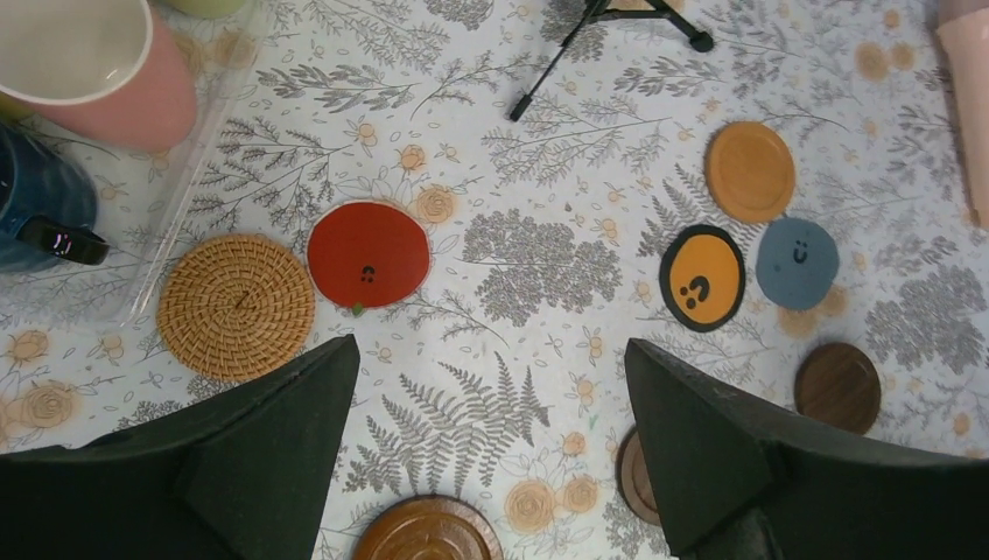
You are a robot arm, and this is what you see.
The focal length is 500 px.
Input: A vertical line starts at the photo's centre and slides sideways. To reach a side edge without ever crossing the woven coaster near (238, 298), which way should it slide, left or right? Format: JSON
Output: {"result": "right"}
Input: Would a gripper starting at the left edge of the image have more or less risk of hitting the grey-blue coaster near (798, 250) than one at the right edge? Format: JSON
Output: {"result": "less"}
